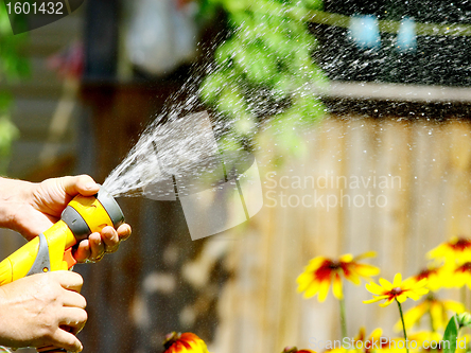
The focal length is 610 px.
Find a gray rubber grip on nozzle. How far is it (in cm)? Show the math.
Position in the image: (110, 207)
Edges: (100, 188), (121, 224)
Size in pixels = √((121 - 100)² + (224 - 188)²) = 42 px
Physical size ≈ 4.7 cm
Depth = focal length · physical size / size in pixels = 610 · 4.7 / 42 = 68.3 cm
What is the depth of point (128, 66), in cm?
100.4
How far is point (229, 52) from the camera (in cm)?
96.9
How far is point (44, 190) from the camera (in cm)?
74.5
